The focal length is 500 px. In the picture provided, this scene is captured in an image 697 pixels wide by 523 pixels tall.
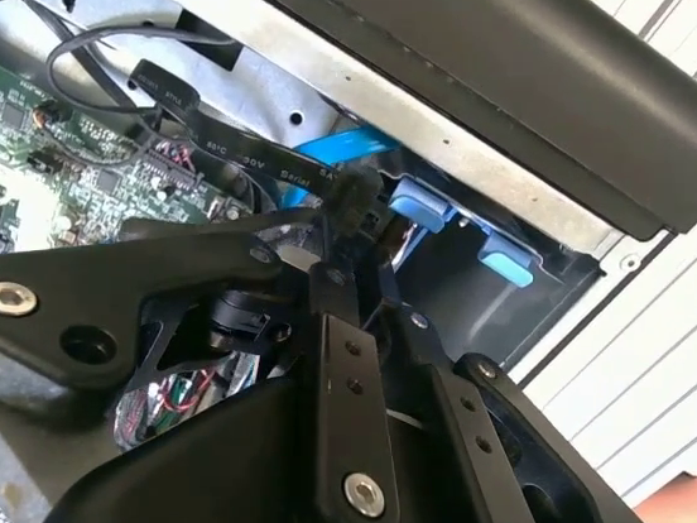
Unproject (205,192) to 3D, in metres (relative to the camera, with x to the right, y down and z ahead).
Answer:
(-0.083, -0.040, 0.286)

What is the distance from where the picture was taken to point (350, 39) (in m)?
0.11

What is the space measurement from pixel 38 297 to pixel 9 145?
265 millimetres

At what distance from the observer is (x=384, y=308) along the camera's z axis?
130 millimetres

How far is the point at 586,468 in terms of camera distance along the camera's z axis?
0.10 meters

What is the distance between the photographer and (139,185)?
0.28 metres

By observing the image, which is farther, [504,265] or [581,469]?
[504,265]

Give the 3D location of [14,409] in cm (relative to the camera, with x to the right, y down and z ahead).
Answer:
(-4.4, 2.0, 6.4)

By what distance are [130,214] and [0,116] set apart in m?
0.09

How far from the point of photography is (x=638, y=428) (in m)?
0.38

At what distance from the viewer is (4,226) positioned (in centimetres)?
29.9

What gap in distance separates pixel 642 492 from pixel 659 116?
15.64 inches

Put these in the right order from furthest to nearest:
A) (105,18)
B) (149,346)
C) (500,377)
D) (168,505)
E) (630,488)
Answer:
1. (630,488)
2. (105,18)
3. (500,377)
4. (149,346)
5. (168,505)

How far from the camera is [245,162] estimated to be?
11.5 cm

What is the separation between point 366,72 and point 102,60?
21.4cm

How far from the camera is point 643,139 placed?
0.12 meters

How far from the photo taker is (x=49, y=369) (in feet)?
0.20

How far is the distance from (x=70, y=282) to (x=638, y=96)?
0.13m

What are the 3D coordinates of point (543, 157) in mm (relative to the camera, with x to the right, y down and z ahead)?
(47, -25, 123)

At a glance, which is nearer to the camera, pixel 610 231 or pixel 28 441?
pixel 28 441

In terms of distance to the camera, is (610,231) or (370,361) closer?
(370,361)

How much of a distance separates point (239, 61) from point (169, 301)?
0.402 feet

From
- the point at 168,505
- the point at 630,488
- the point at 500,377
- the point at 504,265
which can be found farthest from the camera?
the point at 630,488
